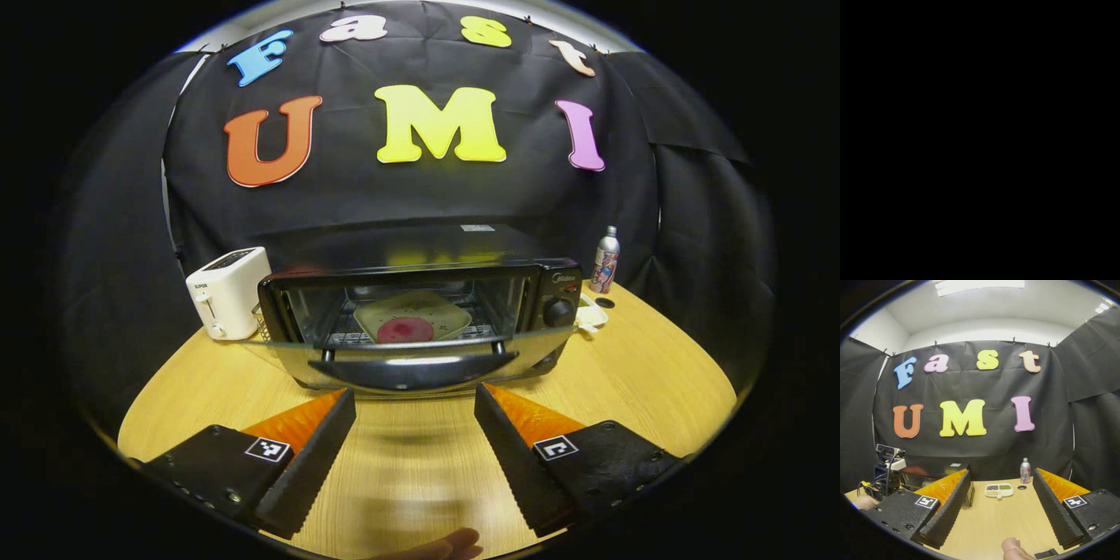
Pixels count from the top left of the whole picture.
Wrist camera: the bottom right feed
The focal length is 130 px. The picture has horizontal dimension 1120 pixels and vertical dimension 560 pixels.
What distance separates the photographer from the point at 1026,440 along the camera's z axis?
2.814 ft

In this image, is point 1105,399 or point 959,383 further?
point 959,383

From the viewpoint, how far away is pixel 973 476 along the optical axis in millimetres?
859

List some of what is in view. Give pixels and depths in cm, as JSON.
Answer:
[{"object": "metal bottle", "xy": [1024, 470], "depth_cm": 66.0}, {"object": "oven", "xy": [925, 478], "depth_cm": 46.5}, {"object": "small divided white dish", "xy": [999, 490], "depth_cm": 61.1}, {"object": "dark cap", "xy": [1022, 488], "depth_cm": 61.0}]

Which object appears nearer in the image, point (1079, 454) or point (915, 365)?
point (1079, 454)

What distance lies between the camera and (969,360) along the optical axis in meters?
0.955

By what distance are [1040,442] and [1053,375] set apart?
65.5cm

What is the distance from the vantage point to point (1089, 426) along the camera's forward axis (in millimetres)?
604

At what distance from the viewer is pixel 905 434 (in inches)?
34.40

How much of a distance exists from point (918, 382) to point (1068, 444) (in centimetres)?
136.6

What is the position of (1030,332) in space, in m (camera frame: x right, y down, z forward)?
(0.514, -1.150, 1.007)

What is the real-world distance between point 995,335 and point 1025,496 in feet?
5.187

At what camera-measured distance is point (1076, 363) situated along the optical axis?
2.152 feet

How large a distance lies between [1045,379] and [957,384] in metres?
0.703

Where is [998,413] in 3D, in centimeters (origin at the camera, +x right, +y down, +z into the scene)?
(13.0, -5.6, 89.7)

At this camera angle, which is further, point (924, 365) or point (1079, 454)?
point (924, 365)

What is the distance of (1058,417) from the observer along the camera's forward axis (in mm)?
825

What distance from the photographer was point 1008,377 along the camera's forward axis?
913mm
